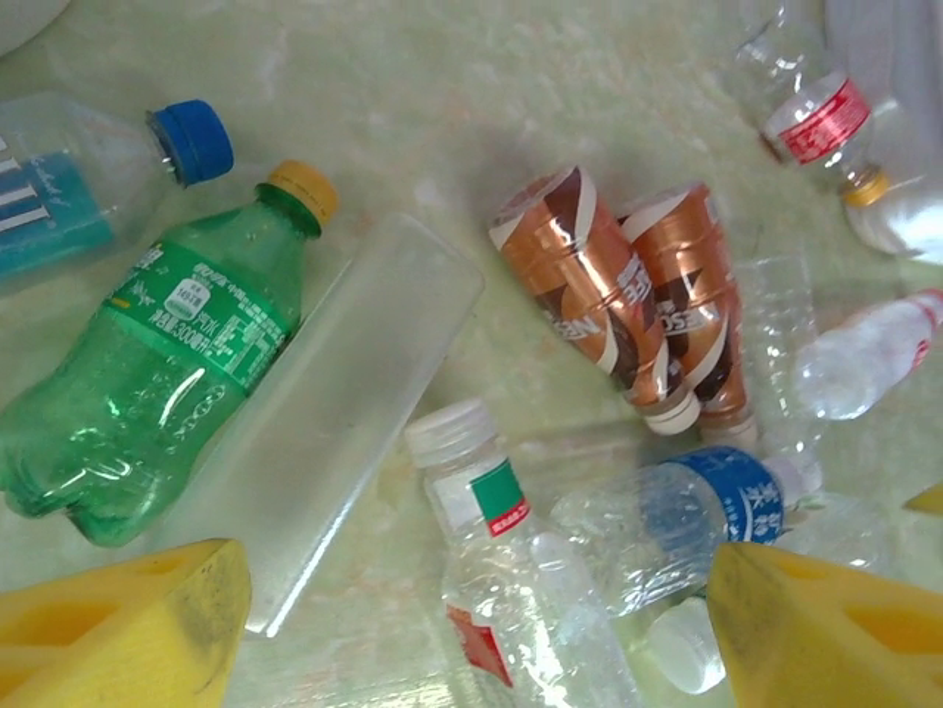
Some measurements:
Question: Does the ray from the fingers go within 5 cm of the orange-brown bottles? (yes/no)
Answer: No

Question: Is the blue-labelled bottle at pixel (707,508) right of the gripper or left of it? Reply in plain English.
Answer: The answer is right.

Question: Need the left-right offset of the white-capped bottle at pixel (501,561) wrt the fingertips. Reply in plain English.
Answer: From here, 1.0 cm to the right.

Question: Tell me whether the green bottle at pixel (162,382) sits left of the fingers. (yes/no)
Answer: Yes

Question: Determine the vertical component, in the gripper camera image, of the white-capped bottle at pixel (501,561)'s offset from the gripper's pointing line. Reply in plain English.
Answer: 13.0 cm down in the wrist view.

Question: How far ahead of the fingertips is the white-capped bottle at pixel (501,561), measured along the gripper's pointing direction? Reply in plain English.
Answer: Something like 10.8 cm.

Question: How much approach distance remains between the fingertips and the green bottle at pixel (162,382)? Reply in plain English.
Answer: The green bottle at pixel (162,382): 9.7 cm.

